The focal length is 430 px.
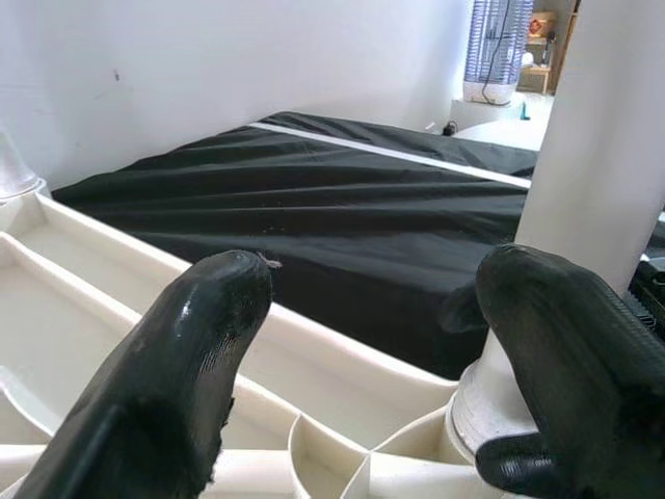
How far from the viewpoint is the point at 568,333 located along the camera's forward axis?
0.067m

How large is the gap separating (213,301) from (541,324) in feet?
0.187

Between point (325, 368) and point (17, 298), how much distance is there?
24.0 centimetres

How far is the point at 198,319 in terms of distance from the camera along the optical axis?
68 mm

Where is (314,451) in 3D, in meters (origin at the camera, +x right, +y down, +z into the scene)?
(-0.011, 0.092, 0.192)

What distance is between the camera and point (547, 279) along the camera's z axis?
0.076 meters

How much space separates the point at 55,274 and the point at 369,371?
0.238 metres

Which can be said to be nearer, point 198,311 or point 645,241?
point 198,311

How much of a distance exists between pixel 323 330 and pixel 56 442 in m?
0.192

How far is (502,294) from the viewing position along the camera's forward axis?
89mm

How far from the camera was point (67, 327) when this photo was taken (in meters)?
0.280

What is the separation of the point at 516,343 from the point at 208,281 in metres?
0.061

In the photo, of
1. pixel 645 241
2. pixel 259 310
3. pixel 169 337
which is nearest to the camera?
pixel 169 337

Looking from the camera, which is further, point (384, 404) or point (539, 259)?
point (384, 404)

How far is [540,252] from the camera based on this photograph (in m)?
0.090

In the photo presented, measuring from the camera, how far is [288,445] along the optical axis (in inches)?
7.79

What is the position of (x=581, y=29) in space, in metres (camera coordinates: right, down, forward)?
(0.069, -0.062, 0.119)

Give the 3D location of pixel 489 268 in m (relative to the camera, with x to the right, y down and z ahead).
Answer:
(0.035, 0.004, 0.097)

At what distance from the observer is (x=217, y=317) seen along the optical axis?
0.232 feet

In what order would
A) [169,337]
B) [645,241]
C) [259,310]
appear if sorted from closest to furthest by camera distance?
[169,337] → [259,310] → [645,241]

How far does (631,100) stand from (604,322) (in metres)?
0.085

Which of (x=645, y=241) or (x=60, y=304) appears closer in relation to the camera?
(x=645, y=241)

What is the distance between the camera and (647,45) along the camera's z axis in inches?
4.36
